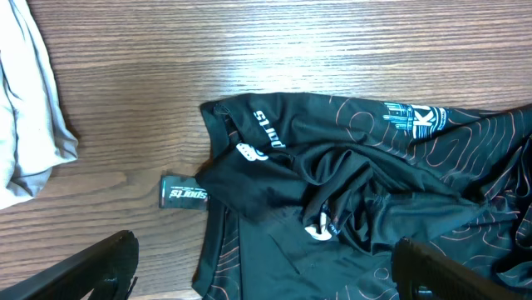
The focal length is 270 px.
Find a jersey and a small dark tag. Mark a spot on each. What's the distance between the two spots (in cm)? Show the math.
Jersey: at (357, 200), depth: about 26.3 cm
Small dark tag: at (184, 193), depth: about 24.4 cm
Offset across the image: about 16.4 cm
Depth offset = 26.3 - 24.4 = 1.9 cm
Straight-line distance = sqrt(offset across the image^2 + depth offset^2) = sqrt(16.4^2 + 1.9^2) = 16.5 cm
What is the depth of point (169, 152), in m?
0.237
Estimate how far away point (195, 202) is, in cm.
24.8
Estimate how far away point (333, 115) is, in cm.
24.8
